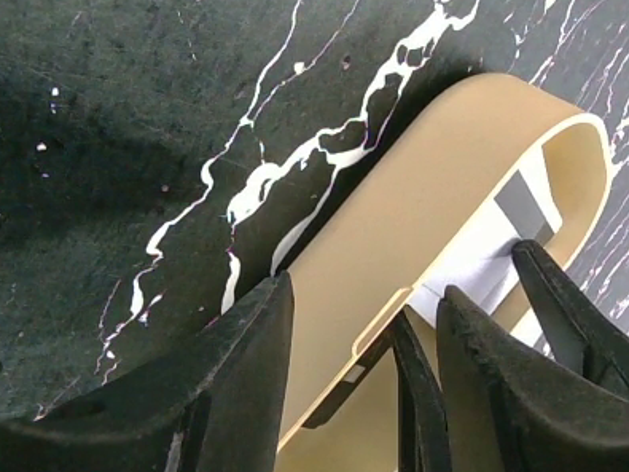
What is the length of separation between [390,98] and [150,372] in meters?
0.128

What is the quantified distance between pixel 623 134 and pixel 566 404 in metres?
0.307

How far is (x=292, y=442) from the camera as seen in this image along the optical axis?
267 mm

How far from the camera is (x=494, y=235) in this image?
0.217 meters

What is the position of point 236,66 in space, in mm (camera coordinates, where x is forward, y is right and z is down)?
(150, -18, -41)

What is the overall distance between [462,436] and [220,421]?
0.044 meters

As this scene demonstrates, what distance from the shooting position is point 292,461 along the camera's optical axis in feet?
0.860

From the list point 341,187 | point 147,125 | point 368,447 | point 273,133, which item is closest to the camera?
point 147,125

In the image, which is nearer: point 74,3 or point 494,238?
point 74,3

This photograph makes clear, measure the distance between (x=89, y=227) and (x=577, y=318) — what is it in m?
0.148

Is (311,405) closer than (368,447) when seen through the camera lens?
Yes

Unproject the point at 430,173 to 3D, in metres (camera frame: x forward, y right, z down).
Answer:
(0.185, 0.035, -0.019)

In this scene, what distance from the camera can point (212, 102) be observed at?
152 mm

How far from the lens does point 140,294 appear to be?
174 mm

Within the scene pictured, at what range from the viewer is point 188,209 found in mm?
167

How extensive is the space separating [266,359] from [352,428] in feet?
0.545

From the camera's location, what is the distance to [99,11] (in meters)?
0.123

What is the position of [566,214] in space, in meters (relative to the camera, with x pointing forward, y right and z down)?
(0.251, 0.104, -0.009)

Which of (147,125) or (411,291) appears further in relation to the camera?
(411,291)

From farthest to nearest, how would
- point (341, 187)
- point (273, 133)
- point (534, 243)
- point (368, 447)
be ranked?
point (368, 447) > point (534, 243) > point (341, 187) > point (273, 133)

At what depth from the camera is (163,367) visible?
0.091 meters

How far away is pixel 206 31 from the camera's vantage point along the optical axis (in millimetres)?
139
